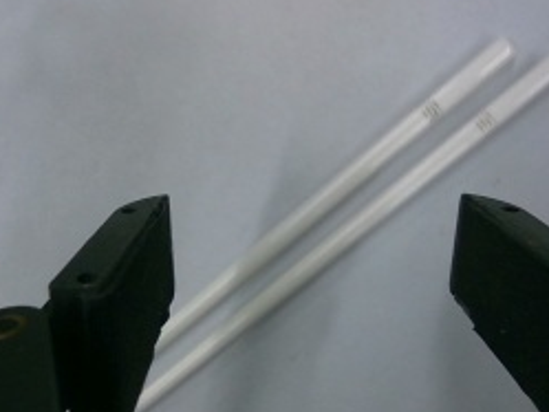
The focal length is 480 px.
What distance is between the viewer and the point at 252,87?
0.502 ft

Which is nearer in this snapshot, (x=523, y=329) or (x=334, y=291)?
(x=523, y=329)

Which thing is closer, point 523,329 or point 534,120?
point 523,329

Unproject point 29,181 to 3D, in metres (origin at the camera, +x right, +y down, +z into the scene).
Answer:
(-0.081, -0.008, 0.158)

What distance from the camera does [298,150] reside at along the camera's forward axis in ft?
0.498

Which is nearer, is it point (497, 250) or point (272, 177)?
point (497, 250)

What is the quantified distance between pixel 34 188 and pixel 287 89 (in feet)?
0.294

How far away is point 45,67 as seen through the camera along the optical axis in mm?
158

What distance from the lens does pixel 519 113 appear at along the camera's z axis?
14.7 centimetres

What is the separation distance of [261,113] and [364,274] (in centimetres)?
6.0

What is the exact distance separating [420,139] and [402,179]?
1.4 centimetres

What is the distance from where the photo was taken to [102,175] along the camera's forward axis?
6.15 inches

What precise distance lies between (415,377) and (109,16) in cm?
15.2

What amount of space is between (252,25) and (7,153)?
0.301ft

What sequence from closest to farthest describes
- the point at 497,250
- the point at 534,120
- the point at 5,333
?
1. the point at 5,333
2. the point at 497,250
3. the point at 534,120

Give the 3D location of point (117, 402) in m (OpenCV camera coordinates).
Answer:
(-0.023, 0.029, 0.072)

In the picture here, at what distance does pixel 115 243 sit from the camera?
0.080 metres

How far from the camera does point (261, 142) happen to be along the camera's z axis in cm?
15.3

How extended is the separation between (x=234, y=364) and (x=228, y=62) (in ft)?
0.316

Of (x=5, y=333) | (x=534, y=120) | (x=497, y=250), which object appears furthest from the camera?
(x=534, y=120)

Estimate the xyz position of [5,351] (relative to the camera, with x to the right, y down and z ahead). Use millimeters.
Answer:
(-34, 19, 61)

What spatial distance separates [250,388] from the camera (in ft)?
0.497

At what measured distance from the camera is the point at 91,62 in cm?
15.7
